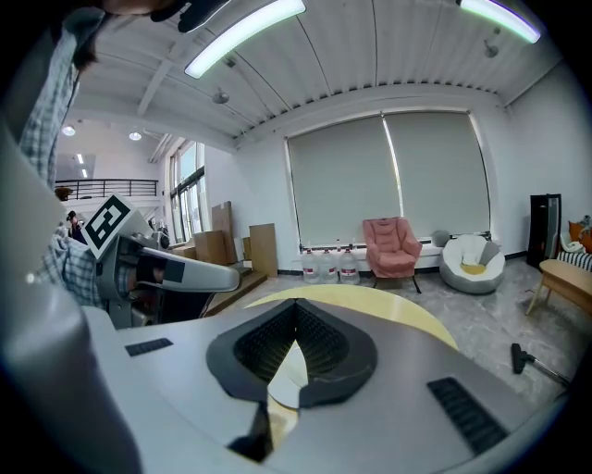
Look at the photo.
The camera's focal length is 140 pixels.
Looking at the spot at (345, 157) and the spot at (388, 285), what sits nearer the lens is the spot at (388, 285).
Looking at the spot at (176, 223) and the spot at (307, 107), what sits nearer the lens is the spot at (307, 107).
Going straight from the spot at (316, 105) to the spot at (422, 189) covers 202 centimeters.
